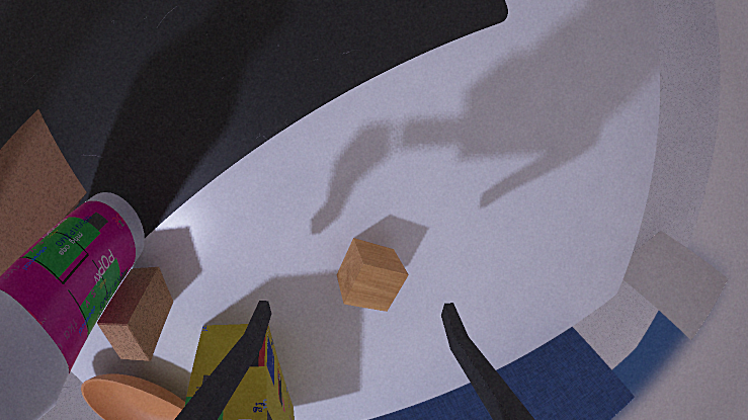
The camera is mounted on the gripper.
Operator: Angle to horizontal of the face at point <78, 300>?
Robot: ~90 degrees
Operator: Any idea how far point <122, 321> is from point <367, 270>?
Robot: ~15 centimeters
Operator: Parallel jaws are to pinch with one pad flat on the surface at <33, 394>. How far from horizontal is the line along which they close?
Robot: ~23 degrees
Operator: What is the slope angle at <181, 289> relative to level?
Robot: ~0 degrees
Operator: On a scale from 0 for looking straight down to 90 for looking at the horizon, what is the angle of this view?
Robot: ~28 degrees
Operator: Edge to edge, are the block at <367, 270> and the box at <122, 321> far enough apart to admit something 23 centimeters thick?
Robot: No
